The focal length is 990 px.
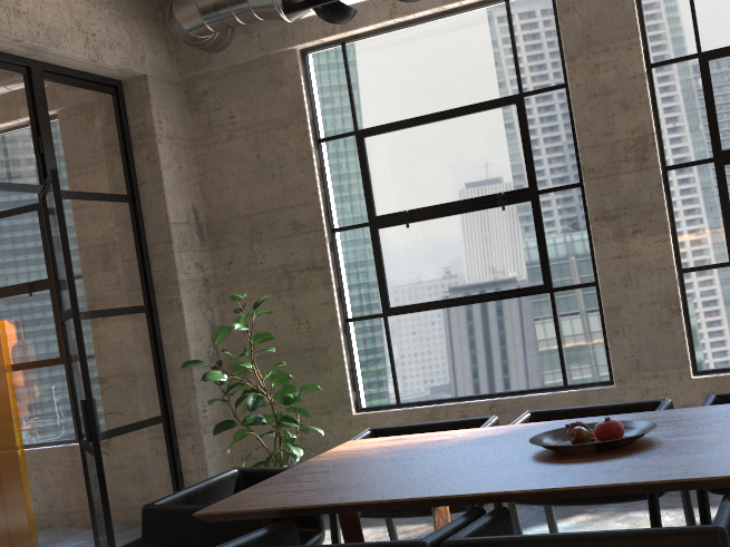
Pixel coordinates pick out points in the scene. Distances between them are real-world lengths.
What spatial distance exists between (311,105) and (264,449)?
2.44 m

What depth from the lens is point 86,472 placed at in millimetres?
5913

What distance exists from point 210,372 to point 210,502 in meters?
2.34

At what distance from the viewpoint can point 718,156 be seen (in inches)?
229

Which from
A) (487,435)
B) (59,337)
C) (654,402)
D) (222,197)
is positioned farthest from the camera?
(59,337)

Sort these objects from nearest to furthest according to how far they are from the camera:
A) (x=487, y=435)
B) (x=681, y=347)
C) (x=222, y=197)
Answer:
(x=487, y=435), (x=681, y=347), (x=222, y=197)

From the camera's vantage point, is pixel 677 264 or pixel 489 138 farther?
pixel 489 138

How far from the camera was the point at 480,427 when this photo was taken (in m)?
4.48

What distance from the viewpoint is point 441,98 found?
255 inches

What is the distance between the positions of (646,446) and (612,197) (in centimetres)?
303

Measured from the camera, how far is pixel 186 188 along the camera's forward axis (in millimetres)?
6993

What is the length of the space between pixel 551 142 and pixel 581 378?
4.92ft

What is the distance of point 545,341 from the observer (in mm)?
6267

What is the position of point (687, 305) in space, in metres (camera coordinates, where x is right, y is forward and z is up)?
(1.94, 5.90, -0.19)

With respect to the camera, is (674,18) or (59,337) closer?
(674,18)

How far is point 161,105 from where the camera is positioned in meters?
6.87

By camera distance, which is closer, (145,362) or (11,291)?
(145,362)

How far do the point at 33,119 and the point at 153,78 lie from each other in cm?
107

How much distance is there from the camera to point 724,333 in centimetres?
584

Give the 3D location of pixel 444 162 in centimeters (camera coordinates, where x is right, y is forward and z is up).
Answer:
(52, 650, 73)

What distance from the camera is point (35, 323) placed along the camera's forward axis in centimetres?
787

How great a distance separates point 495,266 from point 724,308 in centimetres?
143

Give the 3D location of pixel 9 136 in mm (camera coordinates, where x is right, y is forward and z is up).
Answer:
(-2061, 5805, 793)
